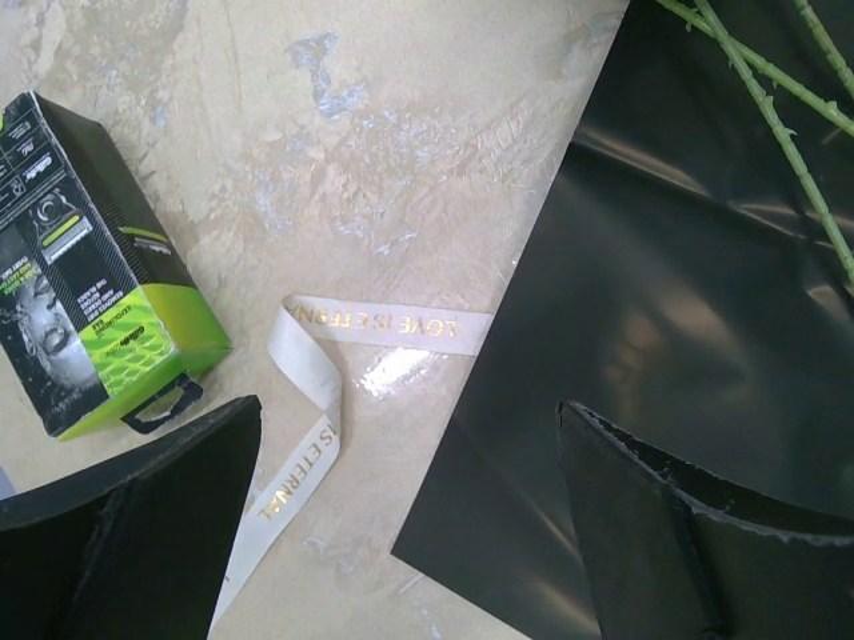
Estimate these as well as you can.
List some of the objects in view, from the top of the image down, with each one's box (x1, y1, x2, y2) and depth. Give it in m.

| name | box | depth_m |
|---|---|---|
| green thorny stem | [657, 0, 854, 137] | 0.257 |
| black plastic sheet | [394, 0, 854, 639] | 0.276 |
| black and green box | [0, 92, 231, 439] | 0.287 |
| white ribbon | [212, 296, 492, 624] | 0.293 |

